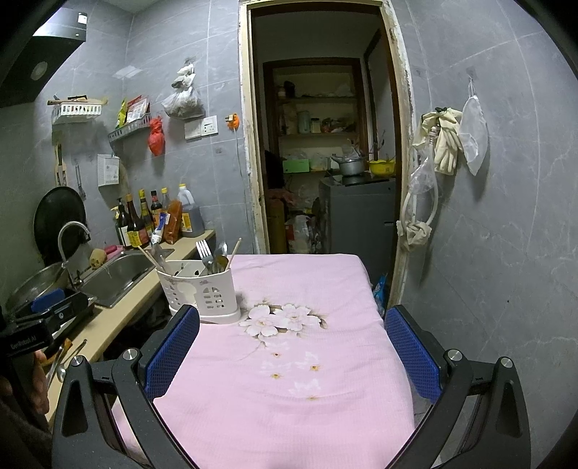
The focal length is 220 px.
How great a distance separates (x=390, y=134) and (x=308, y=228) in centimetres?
107.2

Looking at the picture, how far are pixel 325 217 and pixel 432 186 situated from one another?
860 mm

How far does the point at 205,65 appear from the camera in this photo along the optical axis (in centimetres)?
73.1

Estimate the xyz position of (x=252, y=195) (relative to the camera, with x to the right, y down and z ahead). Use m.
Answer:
(-0.170, -0.218, 0.980)

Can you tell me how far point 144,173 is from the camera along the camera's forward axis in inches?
37.68

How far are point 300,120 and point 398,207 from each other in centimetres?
147.0

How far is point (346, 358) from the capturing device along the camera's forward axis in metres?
0.34

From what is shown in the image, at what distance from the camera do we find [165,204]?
1001 mm

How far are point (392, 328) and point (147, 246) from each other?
3.610 ft

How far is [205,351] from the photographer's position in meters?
0.37

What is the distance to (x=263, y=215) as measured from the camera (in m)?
1.05

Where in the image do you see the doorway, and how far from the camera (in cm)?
(321, 152), 210.3 cm

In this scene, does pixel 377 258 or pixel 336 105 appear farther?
pixel 336 105

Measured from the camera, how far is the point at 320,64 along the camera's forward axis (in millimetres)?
1627

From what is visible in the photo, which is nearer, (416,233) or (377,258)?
(416,233)

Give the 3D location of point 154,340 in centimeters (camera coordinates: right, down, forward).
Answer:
(-5.7, 4.0, 7.3)

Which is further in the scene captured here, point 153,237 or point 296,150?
point 296,150

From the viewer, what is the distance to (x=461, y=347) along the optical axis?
1.932ft
